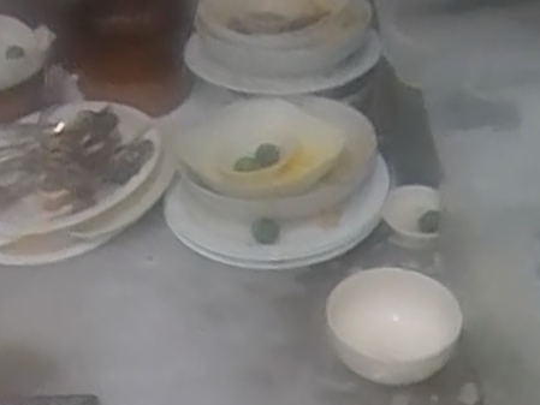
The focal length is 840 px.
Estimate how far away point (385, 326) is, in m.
0.698
